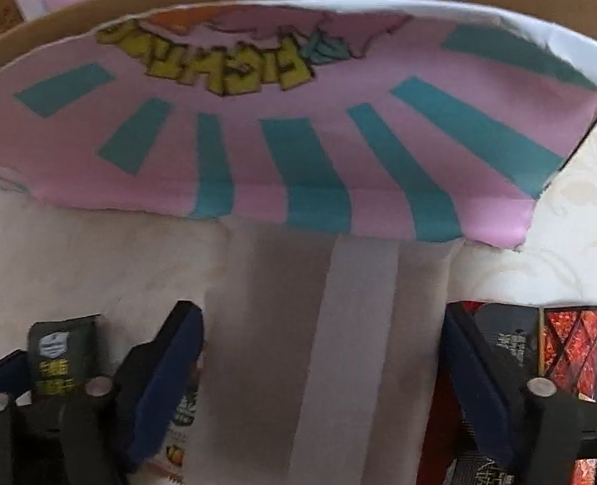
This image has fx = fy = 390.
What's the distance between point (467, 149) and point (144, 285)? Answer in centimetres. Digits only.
13.0

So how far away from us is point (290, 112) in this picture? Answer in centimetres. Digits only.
8.3

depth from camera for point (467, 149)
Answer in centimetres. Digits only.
8.5

